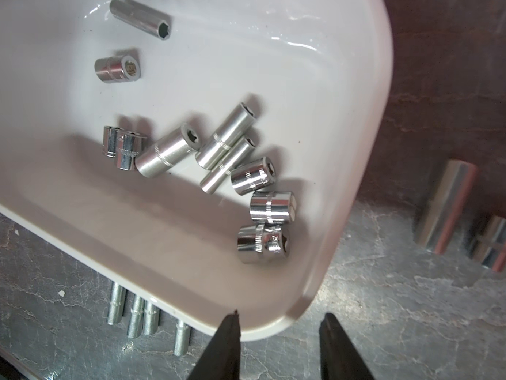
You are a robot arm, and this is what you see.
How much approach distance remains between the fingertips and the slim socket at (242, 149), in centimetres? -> about 9.6 centimetres
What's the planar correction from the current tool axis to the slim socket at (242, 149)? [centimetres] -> left by 2.4 centimetres, up by 3.8 centimetres
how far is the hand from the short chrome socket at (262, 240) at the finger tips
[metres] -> about 0.069 metres
